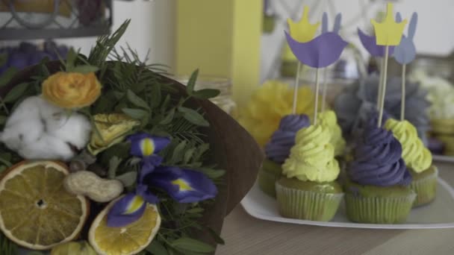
- Which is the more distant of the yellow tissue paper pom-pom near <273, 108> and the purple frosting swirl near <378, 159>? Reply in plain English.
- The yellow tissue paper pom-pom is more distant.
- The wooden skewer stick near <384, 87> and the gray tissue paper pom-pom near <367, 104>: distance? Reply in plain English.
- It comes to 177mm.
- Which is the far one, the gray tissue paper pom-pom near <367, 104> or the cupcake near <378, 180>? Reply in plain English.
- The gray tissue paper pom-pom is more distant.
- the green cupcake liner near <378, 209> further than 600mm from cam
- yes
